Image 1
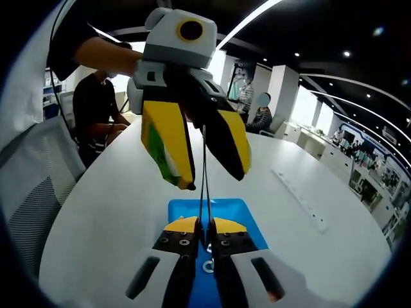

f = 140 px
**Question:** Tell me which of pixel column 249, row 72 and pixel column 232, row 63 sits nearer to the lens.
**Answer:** Closer: pixel column 249, row 72

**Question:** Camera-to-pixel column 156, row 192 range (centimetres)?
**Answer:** I'd say 25.5 cm.

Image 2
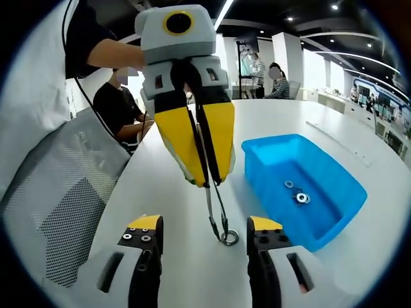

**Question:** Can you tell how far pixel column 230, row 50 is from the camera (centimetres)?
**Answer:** 322.7 cm, roughly.

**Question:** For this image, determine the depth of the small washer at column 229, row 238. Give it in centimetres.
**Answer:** It's 12.3 cm away.

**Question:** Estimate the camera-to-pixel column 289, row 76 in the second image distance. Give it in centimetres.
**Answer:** Looks like 288.1 cm.

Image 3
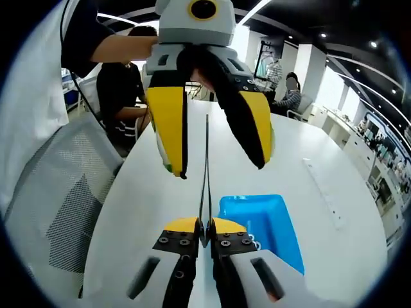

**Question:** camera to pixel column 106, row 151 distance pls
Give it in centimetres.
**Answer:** 26.0 cm or so.

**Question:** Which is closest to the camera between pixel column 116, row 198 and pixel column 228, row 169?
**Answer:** That's pixel column 116, row 198.

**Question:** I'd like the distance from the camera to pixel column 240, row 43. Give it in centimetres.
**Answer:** 287.4 cm from the camera.

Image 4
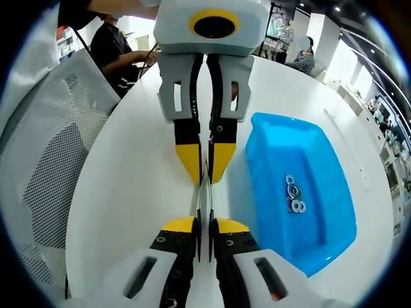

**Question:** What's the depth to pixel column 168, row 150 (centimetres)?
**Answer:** 16.5 cm, roughly.

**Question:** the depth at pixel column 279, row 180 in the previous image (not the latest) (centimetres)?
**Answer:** Estimated at 32.1 cm.

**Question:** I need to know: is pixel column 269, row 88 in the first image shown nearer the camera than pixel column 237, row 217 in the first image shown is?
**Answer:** no

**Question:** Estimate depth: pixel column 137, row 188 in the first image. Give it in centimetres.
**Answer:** That's 25.3 cm.

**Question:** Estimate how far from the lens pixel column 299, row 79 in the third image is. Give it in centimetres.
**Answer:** Estimated at 279.9 cm.

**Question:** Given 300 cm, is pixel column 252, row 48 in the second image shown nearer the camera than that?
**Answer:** yes

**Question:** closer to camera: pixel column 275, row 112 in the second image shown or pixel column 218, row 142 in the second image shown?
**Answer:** Pixel column 218, row 142 in the second image shown is closest.

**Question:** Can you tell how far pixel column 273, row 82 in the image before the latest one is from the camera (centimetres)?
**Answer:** Roughly 175.4 cm.

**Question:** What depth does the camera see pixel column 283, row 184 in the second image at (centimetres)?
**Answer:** Around 17.5 cm.

